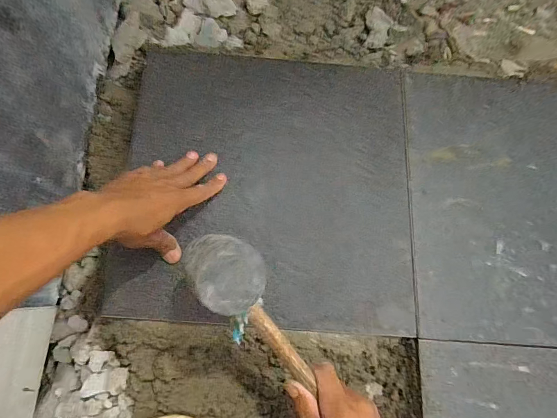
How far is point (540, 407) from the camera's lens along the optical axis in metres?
0.421

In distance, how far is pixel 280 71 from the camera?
482mm

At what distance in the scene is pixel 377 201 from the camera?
45.3cm

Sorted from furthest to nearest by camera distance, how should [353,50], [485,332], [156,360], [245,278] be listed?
[353,50] → [485,332] → [156,360] → [245,278]

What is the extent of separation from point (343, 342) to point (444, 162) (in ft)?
0.962

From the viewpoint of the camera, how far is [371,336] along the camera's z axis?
412 millimetres

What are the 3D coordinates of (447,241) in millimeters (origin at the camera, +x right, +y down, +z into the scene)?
(226, 45, 452)

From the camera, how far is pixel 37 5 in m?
0.319

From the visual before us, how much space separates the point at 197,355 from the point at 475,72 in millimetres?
601

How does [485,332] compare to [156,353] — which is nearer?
[156,353]

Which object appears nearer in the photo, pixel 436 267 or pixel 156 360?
pixel 156 360

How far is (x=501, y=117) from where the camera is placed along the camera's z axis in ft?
1.670

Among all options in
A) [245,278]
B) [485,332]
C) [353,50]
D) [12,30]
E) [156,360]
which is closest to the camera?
[245,278]

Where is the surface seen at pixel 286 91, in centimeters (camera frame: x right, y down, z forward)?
(1.0, -17.7, 47.6)

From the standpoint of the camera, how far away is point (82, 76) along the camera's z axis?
421mm

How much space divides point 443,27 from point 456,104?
24.0 cm

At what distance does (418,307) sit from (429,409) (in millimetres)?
117

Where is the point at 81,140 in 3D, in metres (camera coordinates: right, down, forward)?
(-0.289, -0.100, 0.430)

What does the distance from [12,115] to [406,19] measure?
27.18 inches

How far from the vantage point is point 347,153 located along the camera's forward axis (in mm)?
467

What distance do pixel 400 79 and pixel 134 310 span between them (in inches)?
20.37

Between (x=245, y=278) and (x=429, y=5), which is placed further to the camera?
(x=429, y=5)

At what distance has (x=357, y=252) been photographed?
1.422 ft
